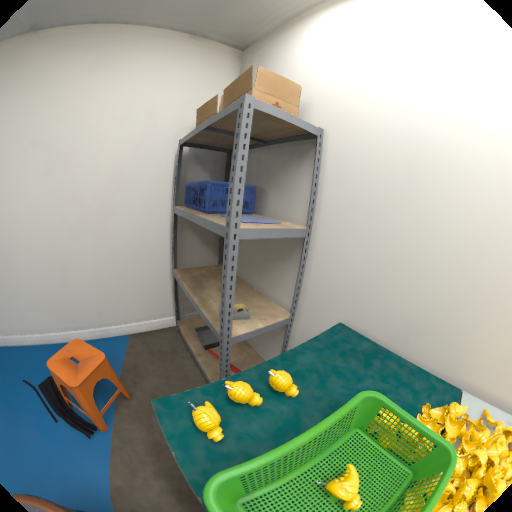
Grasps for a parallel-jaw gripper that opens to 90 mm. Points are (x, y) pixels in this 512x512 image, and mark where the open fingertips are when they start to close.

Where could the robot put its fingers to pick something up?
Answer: [[190, 426], [225, 422]]

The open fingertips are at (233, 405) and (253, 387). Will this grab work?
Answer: Yes

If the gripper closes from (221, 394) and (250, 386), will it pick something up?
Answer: Yes

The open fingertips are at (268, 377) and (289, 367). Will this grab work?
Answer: No

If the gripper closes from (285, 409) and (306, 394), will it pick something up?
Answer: No

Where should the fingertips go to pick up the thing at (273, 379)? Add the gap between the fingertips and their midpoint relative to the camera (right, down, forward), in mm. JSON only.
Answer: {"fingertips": [[272, 391], [292, 379]], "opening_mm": 69, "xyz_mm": [67, 317, 435]}

